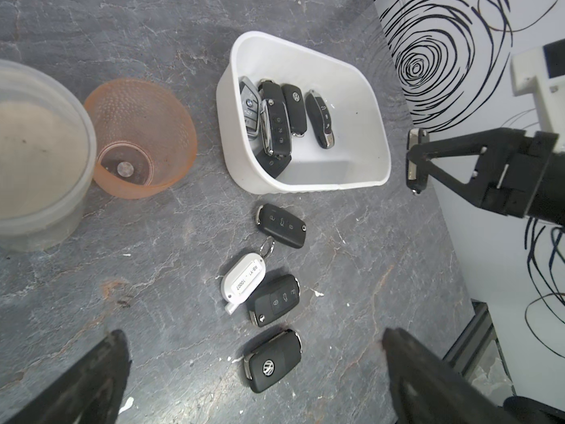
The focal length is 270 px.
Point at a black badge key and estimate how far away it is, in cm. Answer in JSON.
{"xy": [276, 357], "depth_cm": 26.5}
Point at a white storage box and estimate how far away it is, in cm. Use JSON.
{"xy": [351, 165], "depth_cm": 42.2}
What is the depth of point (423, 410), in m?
0.077
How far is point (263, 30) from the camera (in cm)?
39.5
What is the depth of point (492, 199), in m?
0.236
